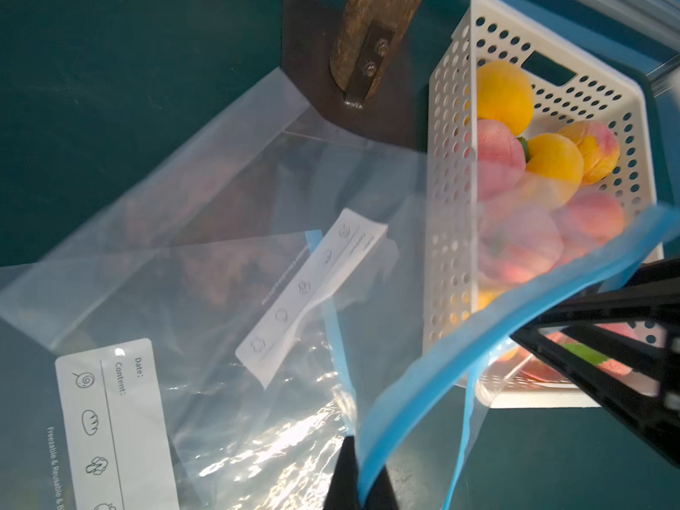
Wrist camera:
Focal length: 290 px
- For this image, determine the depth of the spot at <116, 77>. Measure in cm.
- roughly 23.8 cm
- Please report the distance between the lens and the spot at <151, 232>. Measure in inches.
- roughly 8.7 in
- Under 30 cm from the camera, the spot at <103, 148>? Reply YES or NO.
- YES
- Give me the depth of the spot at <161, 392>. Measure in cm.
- roughly 20.2 cm
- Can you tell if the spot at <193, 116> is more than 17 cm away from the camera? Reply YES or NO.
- YES
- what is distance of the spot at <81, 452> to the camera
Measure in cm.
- roughly 18.5 cm
